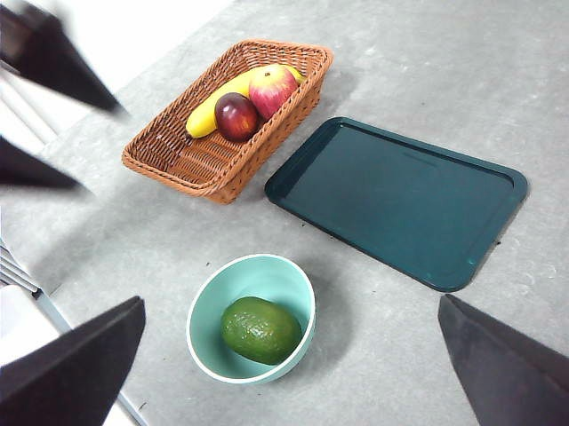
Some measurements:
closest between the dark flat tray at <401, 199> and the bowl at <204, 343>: bowl
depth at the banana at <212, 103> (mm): 579
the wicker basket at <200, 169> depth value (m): 0.565
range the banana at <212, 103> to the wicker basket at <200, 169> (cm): 9.8
